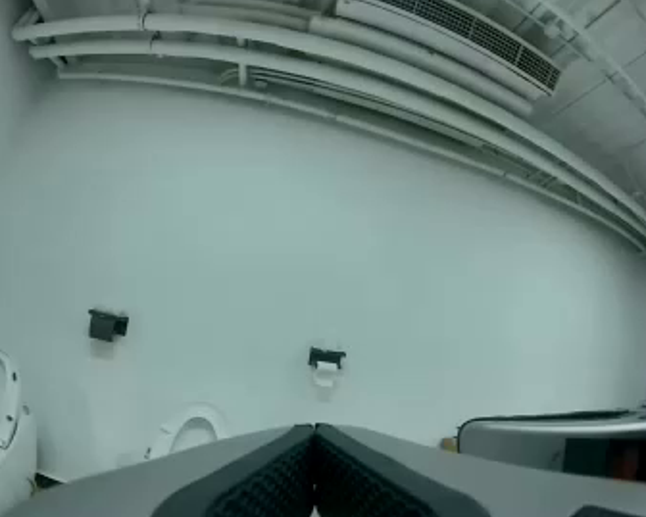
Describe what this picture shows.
A wide-angle view of a room with a plain pale wall, pipes and a vent unit overhead, white toilet fixtures at the lower left, two small dark holders on the wall, and dark gripper fingers at the bottom.
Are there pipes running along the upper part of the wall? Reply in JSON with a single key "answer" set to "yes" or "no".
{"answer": "yes"}
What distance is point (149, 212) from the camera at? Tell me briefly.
It's roughly 1.40 m from the lens.
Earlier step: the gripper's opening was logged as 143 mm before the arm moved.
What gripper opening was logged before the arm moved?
143 mm
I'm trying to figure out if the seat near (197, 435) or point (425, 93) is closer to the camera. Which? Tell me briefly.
The seat near (197, 435) is the nearer one.
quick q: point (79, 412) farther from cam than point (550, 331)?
no
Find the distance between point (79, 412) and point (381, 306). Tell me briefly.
About 1.73 m.
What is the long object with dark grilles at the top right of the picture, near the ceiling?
An air conditioning unit
